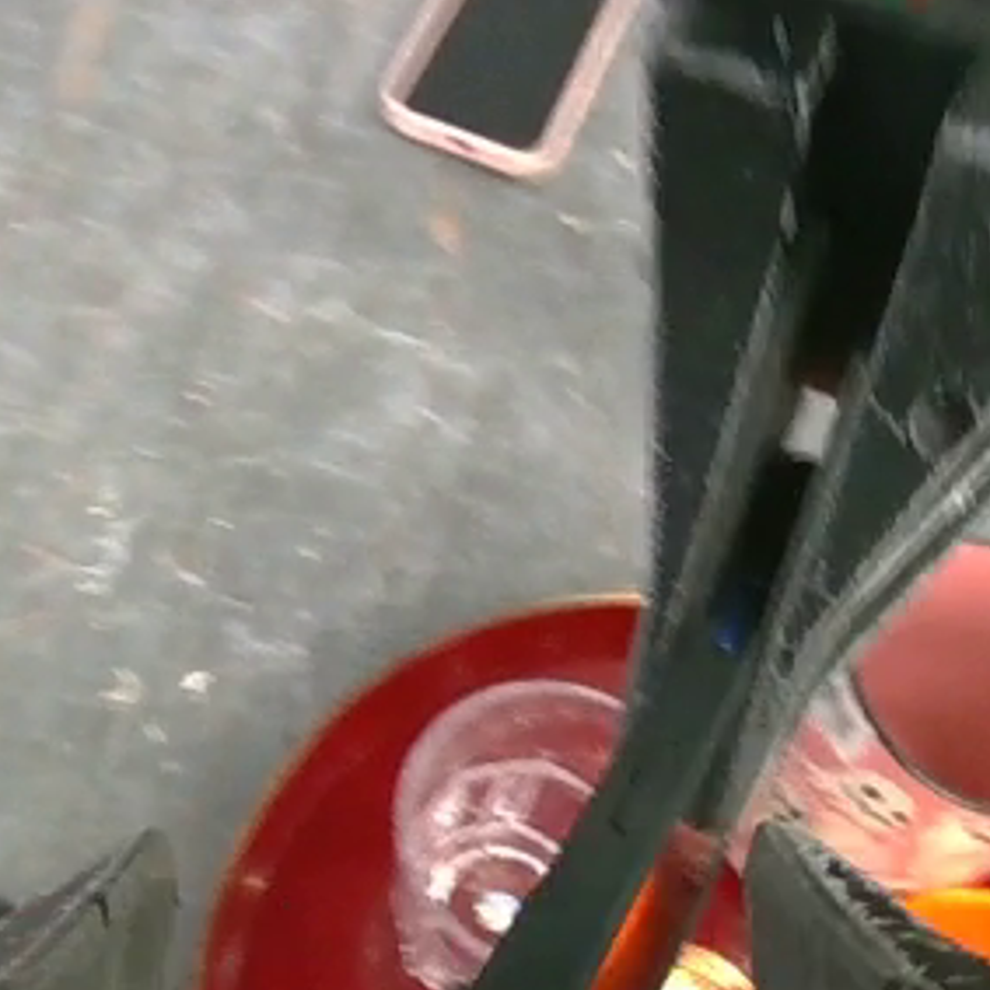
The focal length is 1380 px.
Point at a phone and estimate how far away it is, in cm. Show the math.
Position in the image: (508, 47)
Opposite edges: (424, 3), (598, 87)
Span in the image = sqrt((598 - 424)^2 + (87 - 3)^2) = 193 px
Physical span ≈ 8.8 cm
Distance from the camera = focal length * physical span / span in the image = 1380 * 8.8 / 193 = 62.9 cm
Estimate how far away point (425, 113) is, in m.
0.587
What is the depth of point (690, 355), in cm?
19.3
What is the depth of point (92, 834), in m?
0.436
